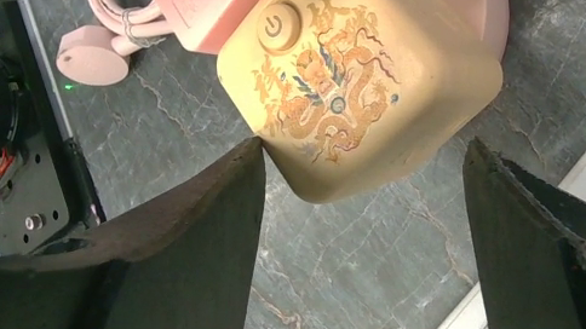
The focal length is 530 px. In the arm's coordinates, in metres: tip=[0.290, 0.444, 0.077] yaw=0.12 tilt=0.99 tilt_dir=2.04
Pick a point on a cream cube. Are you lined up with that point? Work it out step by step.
Cream cube: at (356, 80)
Going straight down, the gripper lands at: (364, 146)
Gap right in the picture ≈ 0.007 m
Gap up in the picture ≈ 0.018 m
Picture right, in the arm's axes = (cos(yaw), sin(yaw)) = (cos(0.12), sin(0.12)) = (0.993, 0.120)
Picture up, in the arm's axes = (-sin(yaw), cos(yaw)) = (-0.120, 0.993)
Move = gap right · picture right + gap up · picture up = 0.007 · (0.993, 0.120) + 0.018 · (-0.120, 0.993) = (0.005, 0.019) m
Goal = tip + move = (0.290, 0.444) + (0.005, 0.019) = (0.295, 0.463) m
Distance to move = √(0.005² + 0.019²) = 0.01965 m
Lined up (within 0.02 m)? 0.01965 < 0.02, so yes
